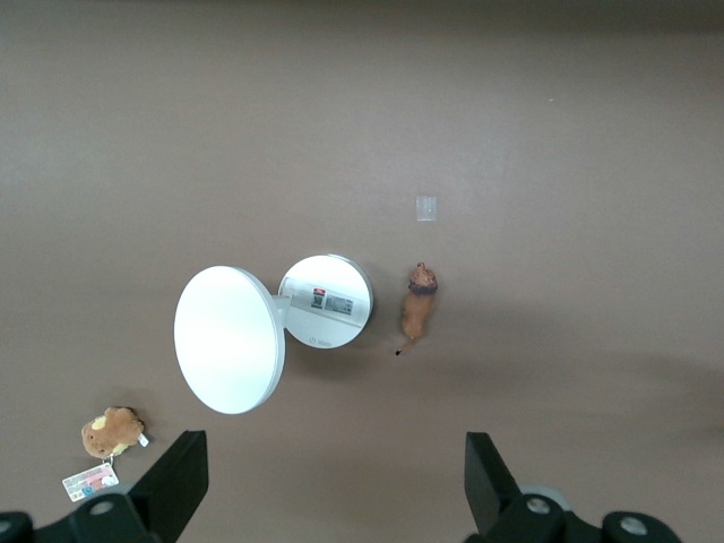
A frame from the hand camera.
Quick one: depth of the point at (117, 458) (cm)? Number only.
64.3

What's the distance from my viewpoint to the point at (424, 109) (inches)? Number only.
21.0

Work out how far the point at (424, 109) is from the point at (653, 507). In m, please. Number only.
0.577

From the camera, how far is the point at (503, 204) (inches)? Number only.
21.1

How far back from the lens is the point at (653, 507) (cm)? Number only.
55.1

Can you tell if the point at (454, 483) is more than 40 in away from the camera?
no

